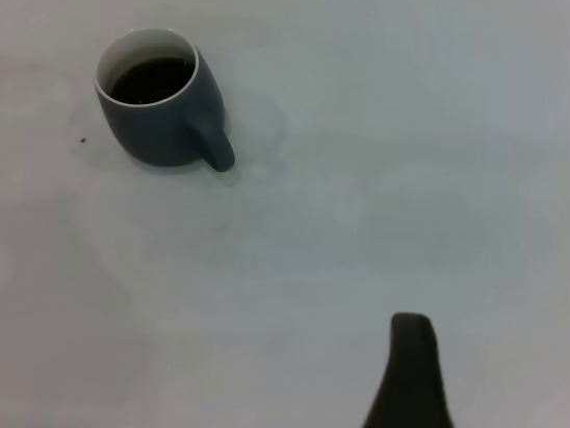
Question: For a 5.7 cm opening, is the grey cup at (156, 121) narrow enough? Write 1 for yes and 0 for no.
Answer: 0

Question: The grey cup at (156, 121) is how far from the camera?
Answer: Roughly 49.2 cm.

